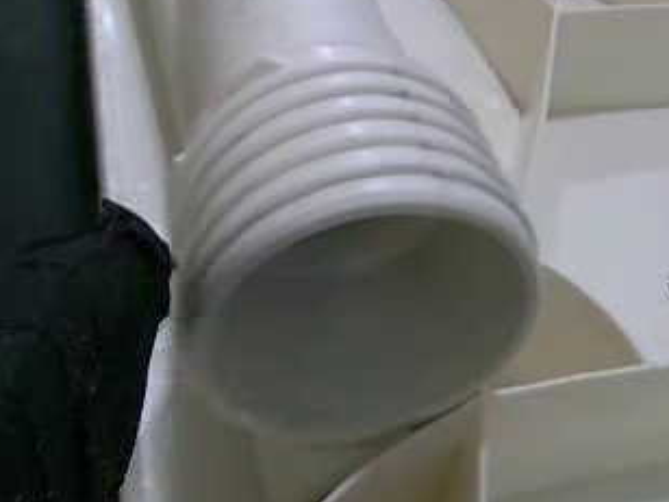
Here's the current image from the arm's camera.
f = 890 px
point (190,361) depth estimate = 10 cm
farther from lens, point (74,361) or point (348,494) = point (348,494)
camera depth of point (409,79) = 11 cm
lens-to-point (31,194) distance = 21 cm
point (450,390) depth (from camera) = 11 cm
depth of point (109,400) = 8 cm
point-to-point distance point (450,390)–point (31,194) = 14 cm
